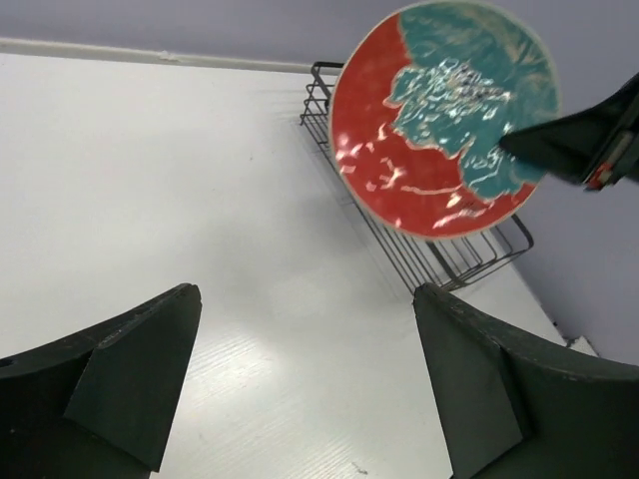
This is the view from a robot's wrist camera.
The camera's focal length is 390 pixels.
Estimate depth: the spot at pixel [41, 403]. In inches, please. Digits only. 2.6
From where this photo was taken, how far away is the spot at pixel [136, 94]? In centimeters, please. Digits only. 53.3
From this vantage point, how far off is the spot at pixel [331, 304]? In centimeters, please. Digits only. 51.3
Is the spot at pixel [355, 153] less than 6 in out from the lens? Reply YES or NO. NO
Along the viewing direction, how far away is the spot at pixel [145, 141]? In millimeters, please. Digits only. 500
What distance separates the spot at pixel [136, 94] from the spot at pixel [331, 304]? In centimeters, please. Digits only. 39.3
